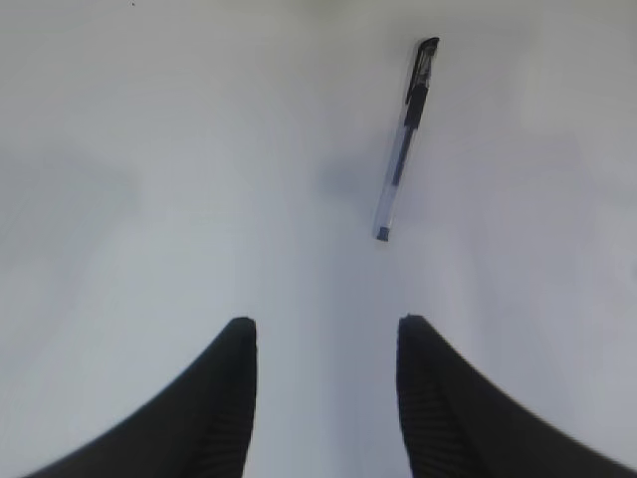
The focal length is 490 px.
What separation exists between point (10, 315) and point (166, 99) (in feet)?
0.541

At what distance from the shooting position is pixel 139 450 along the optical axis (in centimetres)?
6.7

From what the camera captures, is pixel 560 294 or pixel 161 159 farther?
pixel 560 294

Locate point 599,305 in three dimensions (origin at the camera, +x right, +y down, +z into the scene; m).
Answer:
(0.201, 0.059, 0.353)

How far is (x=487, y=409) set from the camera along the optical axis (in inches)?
3.07

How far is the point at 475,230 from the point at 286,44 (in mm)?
186

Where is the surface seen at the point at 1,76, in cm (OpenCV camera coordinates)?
(-20.2, -9.4, 31.4)

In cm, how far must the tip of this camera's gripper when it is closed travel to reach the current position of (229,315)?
20.7

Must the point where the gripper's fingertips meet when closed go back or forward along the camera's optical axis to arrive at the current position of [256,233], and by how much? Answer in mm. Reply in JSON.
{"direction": "forward", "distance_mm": 205}

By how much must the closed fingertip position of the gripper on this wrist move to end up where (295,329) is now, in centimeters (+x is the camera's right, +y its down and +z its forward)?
(-1.8, 3.8, 20.1)

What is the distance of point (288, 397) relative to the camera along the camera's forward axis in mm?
316

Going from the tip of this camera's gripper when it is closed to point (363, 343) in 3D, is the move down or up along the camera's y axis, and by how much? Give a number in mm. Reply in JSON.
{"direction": "down", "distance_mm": 48}

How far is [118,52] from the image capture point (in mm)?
326

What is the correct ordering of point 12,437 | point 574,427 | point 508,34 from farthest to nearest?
point 508,34, point 574,427, point 12,437

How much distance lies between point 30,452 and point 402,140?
0.306 metres

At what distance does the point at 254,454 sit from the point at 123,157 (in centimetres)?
20.6

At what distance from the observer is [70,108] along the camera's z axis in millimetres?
318

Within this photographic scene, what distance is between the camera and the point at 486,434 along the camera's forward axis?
0.071 meters

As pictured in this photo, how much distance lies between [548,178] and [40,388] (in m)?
0.365

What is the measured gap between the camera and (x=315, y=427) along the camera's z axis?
1.037ft

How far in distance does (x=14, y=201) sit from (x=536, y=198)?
35.0 centimetres

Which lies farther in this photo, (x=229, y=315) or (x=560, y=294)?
(x=560, y=294)

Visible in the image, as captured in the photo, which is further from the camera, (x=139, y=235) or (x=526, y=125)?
(x=526, y=125)

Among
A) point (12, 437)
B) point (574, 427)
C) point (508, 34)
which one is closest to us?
point (12, 437)

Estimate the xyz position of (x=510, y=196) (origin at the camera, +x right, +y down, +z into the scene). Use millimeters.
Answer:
(137, -19, 353)

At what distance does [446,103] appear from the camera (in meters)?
0.355

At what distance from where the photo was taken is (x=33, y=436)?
29.3cm
